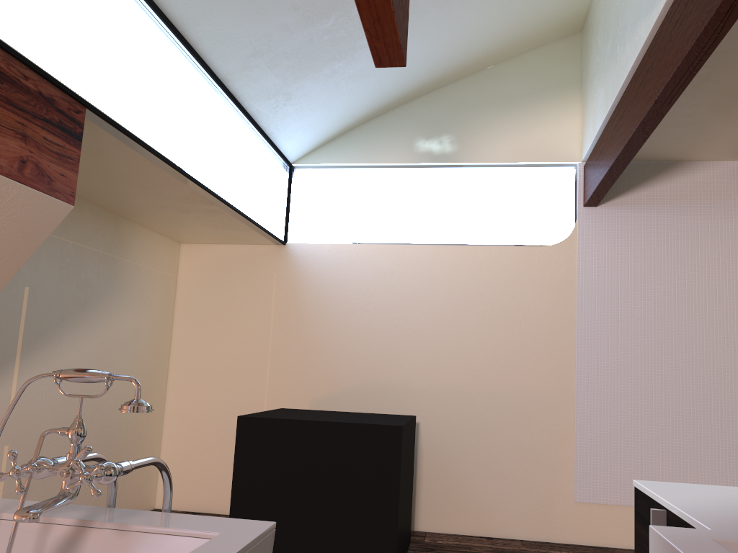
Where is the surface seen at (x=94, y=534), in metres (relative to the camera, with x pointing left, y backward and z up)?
(0.65, -1.52, -0.55)

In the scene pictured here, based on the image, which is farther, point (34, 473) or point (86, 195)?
point (86, 195)

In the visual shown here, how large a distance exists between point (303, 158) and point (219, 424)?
79.3 inches

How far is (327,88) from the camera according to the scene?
4.00 m

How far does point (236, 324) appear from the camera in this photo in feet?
15.0

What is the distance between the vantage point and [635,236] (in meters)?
4.24

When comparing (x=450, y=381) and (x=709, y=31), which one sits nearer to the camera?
(x=709, y=31)

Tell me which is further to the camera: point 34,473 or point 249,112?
point 249,112

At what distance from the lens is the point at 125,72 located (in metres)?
2.57

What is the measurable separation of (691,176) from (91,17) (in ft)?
12.1

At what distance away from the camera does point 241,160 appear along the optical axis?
3833 millimetres

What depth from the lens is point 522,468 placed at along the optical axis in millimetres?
4172

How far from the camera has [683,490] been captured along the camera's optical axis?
116 cm

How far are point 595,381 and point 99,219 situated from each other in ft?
10.6

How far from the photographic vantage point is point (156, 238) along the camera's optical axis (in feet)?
14.4

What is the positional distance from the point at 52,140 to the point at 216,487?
3021 mm

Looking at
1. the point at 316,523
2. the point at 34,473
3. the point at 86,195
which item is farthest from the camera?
the point at 86,195

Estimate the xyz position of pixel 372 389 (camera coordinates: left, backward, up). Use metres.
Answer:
(-0.02, -4.37, -0.60)

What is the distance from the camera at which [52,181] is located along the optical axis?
2.08 m

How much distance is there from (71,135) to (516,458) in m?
3.24

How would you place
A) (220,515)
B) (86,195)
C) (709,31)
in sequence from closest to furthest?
(709,31)
(86,195)
(220,515)

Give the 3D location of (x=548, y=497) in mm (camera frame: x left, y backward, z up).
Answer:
(-1159, -4131, -1264)

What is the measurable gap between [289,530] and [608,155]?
2.65m
